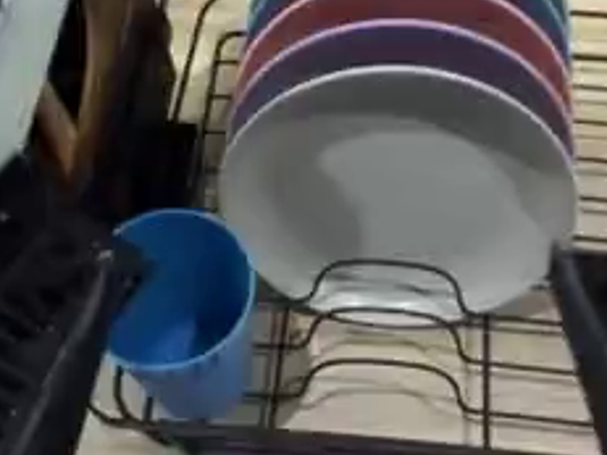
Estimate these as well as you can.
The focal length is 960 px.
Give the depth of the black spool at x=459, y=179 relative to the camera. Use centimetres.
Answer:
not in this picture
Tell me the distance from the camera to pixel x=366, y=343. Use centimetres.
Answer:
53.3 cm
Where in the image do you see a white plate, and how far from the camera (in centimetres)?
Answer:
x=405, y=177, 47.7 cm
